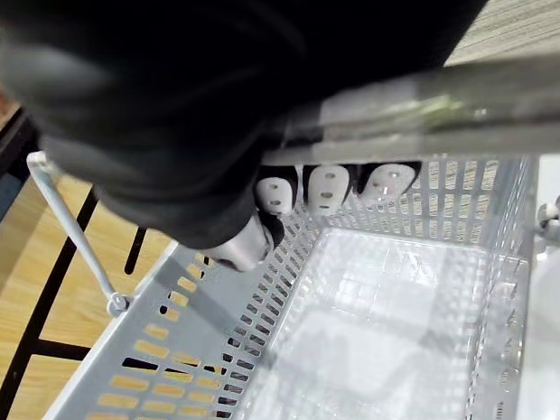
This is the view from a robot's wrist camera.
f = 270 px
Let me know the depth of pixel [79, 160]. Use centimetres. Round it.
6
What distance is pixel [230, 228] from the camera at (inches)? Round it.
3
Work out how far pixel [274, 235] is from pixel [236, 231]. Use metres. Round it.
0.03
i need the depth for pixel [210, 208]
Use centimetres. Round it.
7
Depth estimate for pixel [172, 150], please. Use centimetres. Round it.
6
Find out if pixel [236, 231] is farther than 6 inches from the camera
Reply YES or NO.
NO
